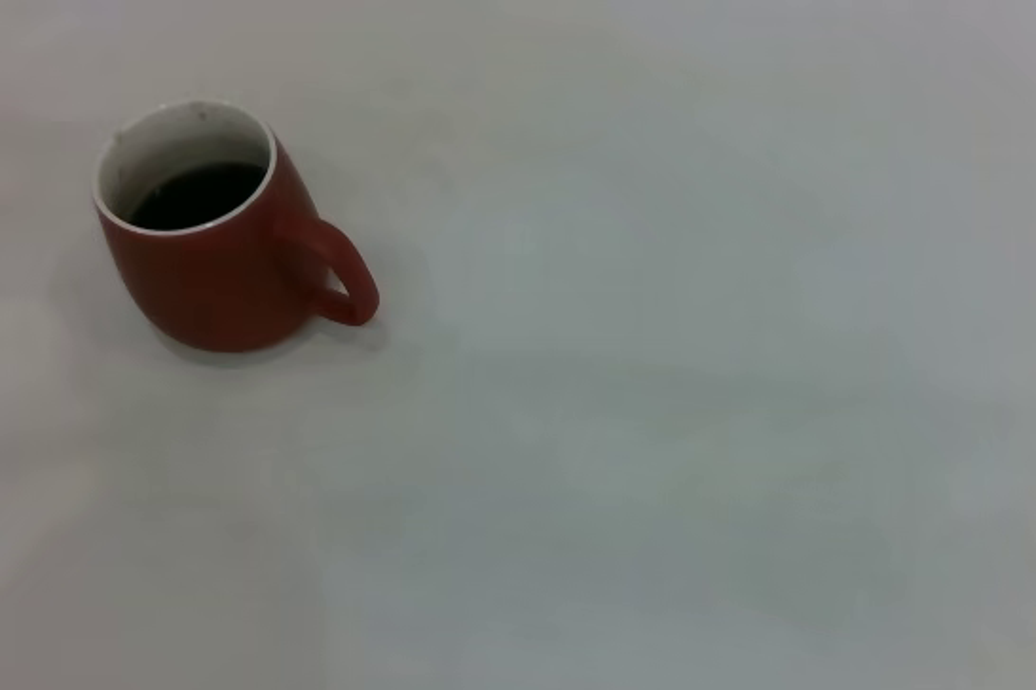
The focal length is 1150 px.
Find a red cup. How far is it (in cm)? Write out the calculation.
Pixel: (219, 285)
Edges: (137, 302), (302, 184)
Span in pixels = sqrt((302 - 137)^2 + (302 - 184)^2) = 203 px
True span: about 9.5 cm
Depth = focal length * true span / span in pixels = 1150 * 9.5 / 203 = 53.8 cm
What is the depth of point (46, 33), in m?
0.677
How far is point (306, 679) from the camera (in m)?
0.492
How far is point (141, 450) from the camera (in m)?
0.544
